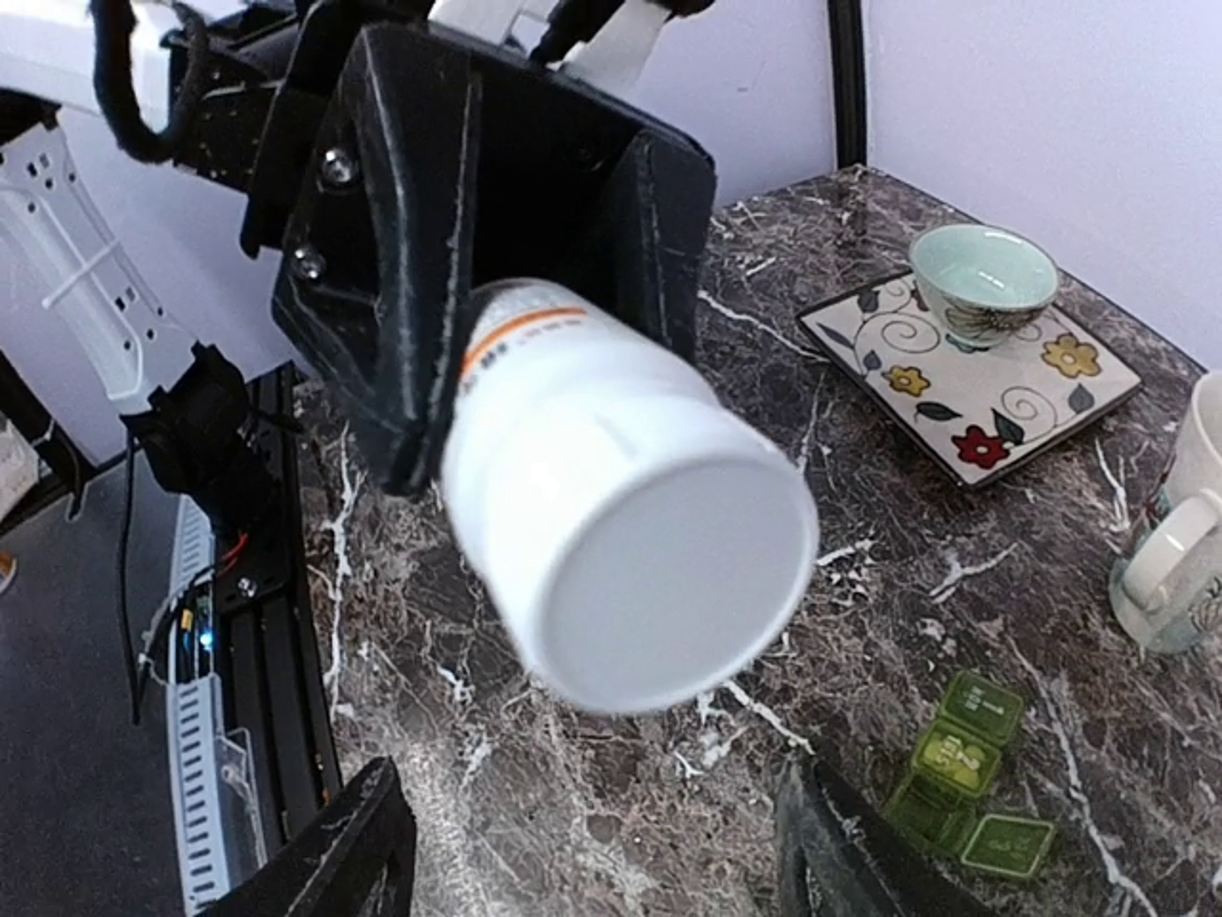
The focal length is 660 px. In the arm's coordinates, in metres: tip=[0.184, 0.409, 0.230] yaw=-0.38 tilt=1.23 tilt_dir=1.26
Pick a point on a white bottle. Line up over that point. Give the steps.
White bottle: at (638, 533)
Going straight down, the gripper lands at: (595, 792)
Offset right in the image ≈ 0.015 m
Offset up in the image ≈ 0.003 m
Image right, in the arm's axes = (cos(yaw), sin(yaw)) = (cos(-0.38), sin(-0.38)) = (0.929, -0.371)
Image up, in the arm's axes = (-sin(yaw), cos(yaw)) = (0.371, 0.929)
Move = offset right × image right + offset up × image up = 0.015 × (0.929, -0.371) + 0.003 × (0.371, 0.929) = (0.015, -0.003) m
Goal = tip + move = (0.184, 0.409) + (0.015, -0.003) = (0.199, 0.406) m
Distance to move = √(0.015² + (-0.003)²) = 0.015 m
Lined up before the move (within 0.02 m)? 0.015 < 0.02, so yes
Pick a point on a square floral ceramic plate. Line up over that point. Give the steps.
Square floral ceramic plate: at (982, 409)
Going straight down, the gripper lands at: (595, 792)
Offset right in the image ≈ 0.230 m
Offset up in the image ≈ 0.275 m
Image right, in the arm's axes = (cos(yaw), sin(yaw)) = (cos(-0.38), sin(-0.38)) = (0.929, -0.371)
Image up, in the arm's axes = (-sin(yaw), cos(yaw)) = (0.371, 0.929)
Move = offset right × image right + offset up × image up = 0.230 × (0.929, -0.371) + 0.275 × (0.371, 0.929) = (0.316, 0.170) m
Goal = tip + move = (0.184, 0.409) + (0.316, 0.170) = (0.500, 0.579) m
Distance to move = √(0.316² + 0.170²) = 0.359 m
Lined up before the move (within 0.02 m)? 0.359 ≥ 0.02, so no
